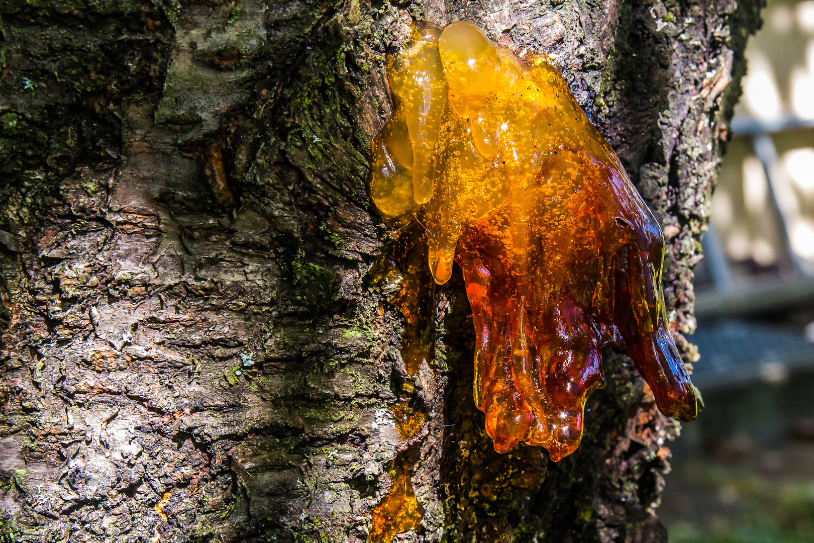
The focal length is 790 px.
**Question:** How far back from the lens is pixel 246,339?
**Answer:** Estimated at 18.1 centimeters.

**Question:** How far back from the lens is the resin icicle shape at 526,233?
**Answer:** Estimated at 18.1 centimeters.

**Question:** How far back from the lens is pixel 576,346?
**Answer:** Estimated at 18.3 centimeters.

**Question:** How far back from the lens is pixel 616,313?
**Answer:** Estimated at 18.9 centimeters.

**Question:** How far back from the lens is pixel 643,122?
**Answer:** Estimated at 21.4 centimeters.

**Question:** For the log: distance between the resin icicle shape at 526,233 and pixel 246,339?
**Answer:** Estimated: 6.9 centimeters.

